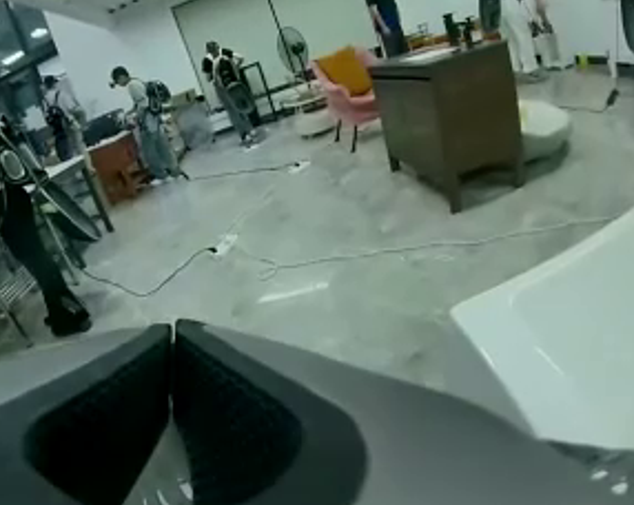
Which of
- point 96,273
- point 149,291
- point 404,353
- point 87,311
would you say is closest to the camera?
point 404,353

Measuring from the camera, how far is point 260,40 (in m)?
4.54

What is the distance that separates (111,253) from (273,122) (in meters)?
3.78

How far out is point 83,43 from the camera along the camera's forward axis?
11.806ft

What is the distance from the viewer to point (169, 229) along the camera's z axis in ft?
8.08

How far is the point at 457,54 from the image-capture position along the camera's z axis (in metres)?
1.45

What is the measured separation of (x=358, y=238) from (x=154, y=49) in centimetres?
455.0

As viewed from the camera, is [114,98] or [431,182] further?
[114,98]

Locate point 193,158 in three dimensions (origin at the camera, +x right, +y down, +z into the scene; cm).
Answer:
(-170.2, -131.0, 439.7)

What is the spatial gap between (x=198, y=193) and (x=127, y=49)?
10.603 ft

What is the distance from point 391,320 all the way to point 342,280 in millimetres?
333

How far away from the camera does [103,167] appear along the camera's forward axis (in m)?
3.14

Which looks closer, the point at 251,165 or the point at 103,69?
the point at 251,165

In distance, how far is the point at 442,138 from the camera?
164.5 centimetres

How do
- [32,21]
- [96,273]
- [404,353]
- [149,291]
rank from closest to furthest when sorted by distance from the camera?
[404,353] → [149,291] → [96,273] → [32,21]

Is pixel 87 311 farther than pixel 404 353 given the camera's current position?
Yes

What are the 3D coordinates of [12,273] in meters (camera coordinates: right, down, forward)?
(-1.857, 0.275, 1.564)

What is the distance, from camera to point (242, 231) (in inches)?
86.43

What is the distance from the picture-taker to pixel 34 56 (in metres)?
3.38

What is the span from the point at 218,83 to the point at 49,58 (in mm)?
3133

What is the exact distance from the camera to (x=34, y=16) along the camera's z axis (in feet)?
10.03

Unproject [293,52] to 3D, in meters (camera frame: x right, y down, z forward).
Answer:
(-0.175, -3.122, 4.749)

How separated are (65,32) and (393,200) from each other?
5.46 m
